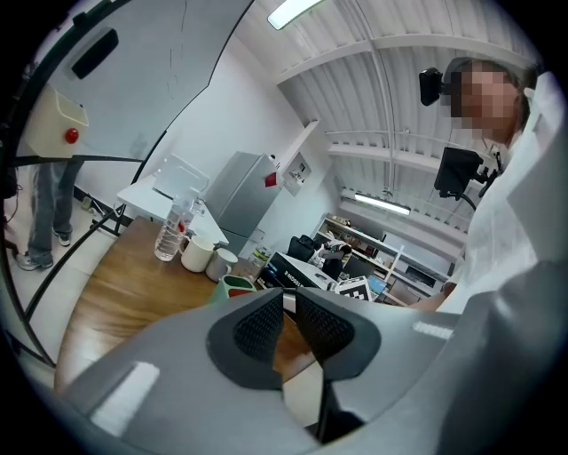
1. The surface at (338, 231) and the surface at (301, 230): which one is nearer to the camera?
surface at (301, 230)
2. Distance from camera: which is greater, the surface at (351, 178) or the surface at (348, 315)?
surface at (351, 178)
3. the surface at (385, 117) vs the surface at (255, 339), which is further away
surface at (385, 117)
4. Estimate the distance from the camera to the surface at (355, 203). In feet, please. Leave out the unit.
11.9
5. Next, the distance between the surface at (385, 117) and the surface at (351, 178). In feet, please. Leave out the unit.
6.0
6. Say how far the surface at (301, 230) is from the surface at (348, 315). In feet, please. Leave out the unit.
9.6
